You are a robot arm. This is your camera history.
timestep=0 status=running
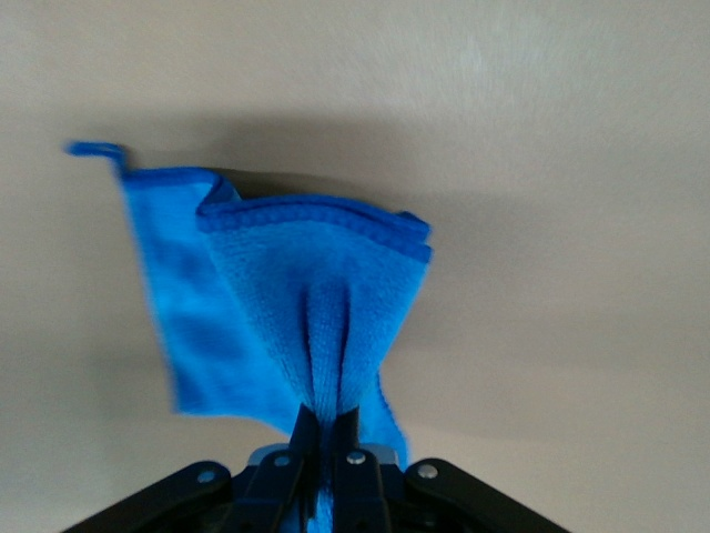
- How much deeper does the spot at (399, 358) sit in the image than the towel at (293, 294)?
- 7.4 centimeters behind.
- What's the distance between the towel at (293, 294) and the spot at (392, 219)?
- My estimate is 4.4 centimeters.
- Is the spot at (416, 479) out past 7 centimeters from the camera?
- yes
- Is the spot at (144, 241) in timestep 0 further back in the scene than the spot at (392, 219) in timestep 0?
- yes
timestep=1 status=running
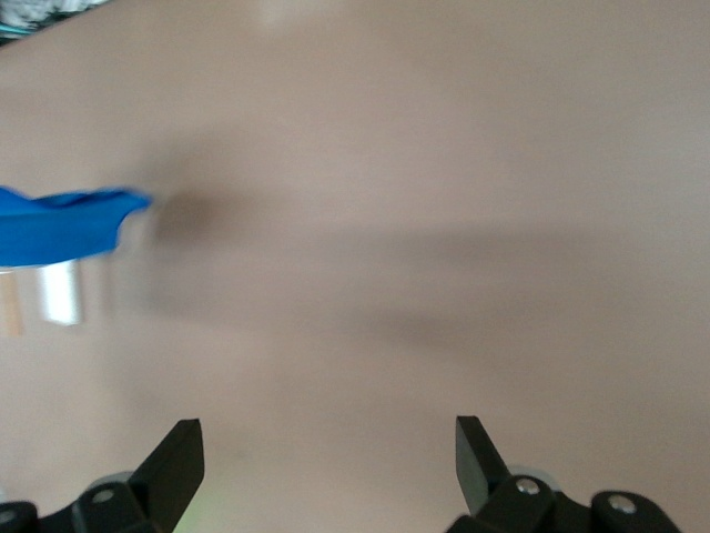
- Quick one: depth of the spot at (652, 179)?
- Close to 32.4 centimeters.
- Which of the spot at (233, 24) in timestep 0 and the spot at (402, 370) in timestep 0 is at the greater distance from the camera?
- My answer is the spot at (402, 370) in timestep 0.
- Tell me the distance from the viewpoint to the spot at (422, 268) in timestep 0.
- About 15.4 centimeters.
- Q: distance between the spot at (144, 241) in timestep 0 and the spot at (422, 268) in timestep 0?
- ~12.5 centimeters
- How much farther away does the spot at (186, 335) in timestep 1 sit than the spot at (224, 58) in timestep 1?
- The spot at (186, 335) in timestep 1 is 10.7 centimeters farther back.
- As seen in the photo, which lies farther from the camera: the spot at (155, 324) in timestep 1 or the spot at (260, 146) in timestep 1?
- The spot at (155, 324) in timestep 1 is the farther one.
